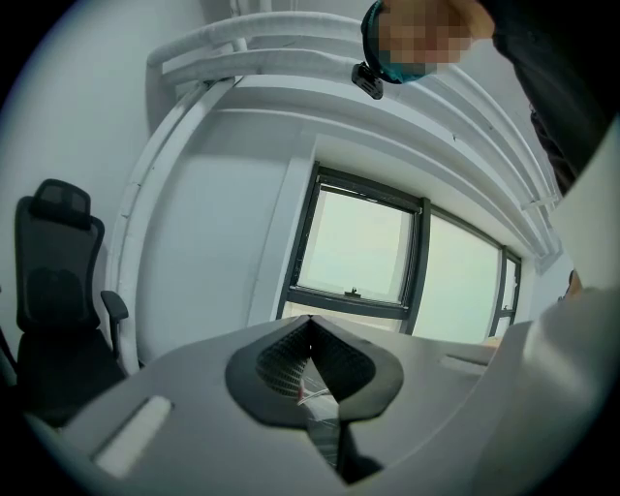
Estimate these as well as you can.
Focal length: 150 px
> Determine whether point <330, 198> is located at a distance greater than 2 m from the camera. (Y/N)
N
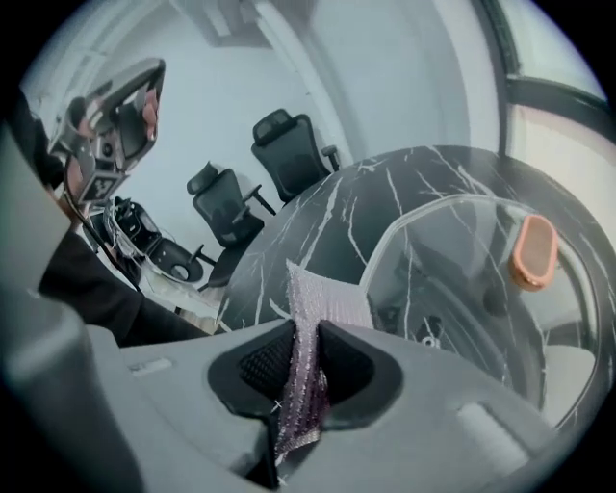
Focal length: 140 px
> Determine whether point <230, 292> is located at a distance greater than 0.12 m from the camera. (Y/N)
Y
